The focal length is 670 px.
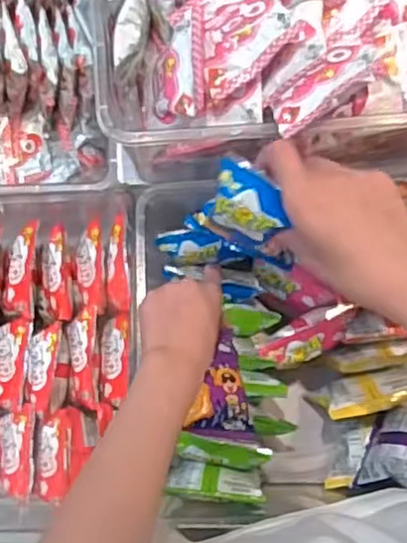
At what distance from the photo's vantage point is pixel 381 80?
516mm

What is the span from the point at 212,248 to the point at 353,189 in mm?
233

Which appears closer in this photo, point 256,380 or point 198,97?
point 198,97

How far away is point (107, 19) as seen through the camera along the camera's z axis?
504 mm

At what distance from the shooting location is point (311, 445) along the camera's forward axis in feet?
2.343

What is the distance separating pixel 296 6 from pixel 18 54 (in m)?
0.287

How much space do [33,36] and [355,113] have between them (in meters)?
0.326

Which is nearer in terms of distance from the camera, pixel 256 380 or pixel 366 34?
pixel 366 34

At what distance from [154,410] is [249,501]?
187mm

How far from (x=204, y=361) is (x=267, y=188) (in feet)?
0.475

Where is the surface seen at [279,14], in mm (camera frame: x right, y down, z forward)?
(48, -167, 478)

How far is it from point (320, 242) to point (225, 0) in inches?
7.33

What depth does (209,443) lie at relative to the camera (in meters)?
0.614

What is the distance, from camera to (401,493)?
0.532m

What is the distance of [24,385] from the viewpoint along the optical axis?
0.641 m

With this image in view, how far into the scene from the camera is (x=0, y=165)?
2.306ft

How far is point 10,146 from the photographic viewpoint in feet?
2.322

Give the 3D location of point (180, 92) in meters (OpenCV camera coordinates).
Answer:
(-0.018, -0.121, 0.485)

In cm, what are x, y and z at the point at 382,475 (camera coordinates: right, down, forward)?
(16.1, 18.5, 60.6)

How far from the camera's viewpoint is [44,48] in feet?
2.161
